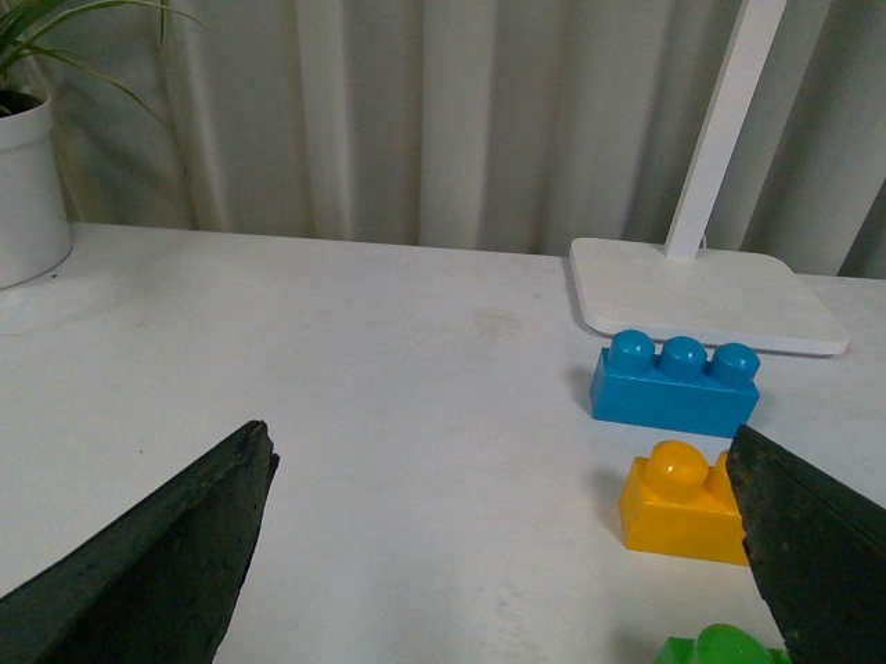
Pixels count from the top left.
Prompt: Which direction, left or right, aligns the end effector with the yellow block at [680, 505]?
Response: right

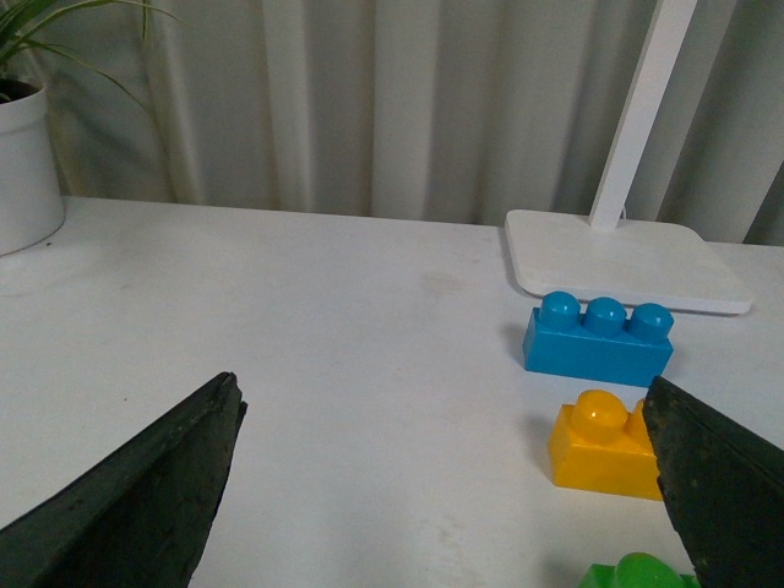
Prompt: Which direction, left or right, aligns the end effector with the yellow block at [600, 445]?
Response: right

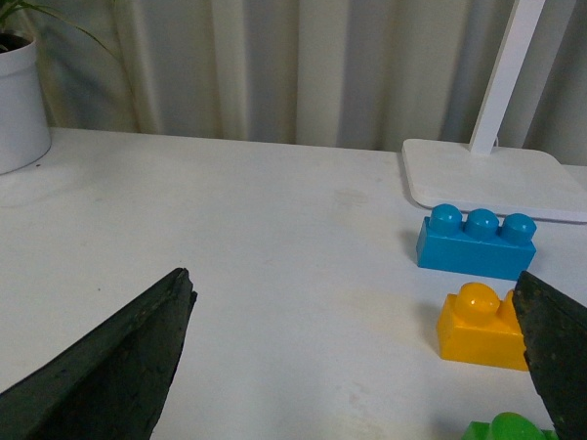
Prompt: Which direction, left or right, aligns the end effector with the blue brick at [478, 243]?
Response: right

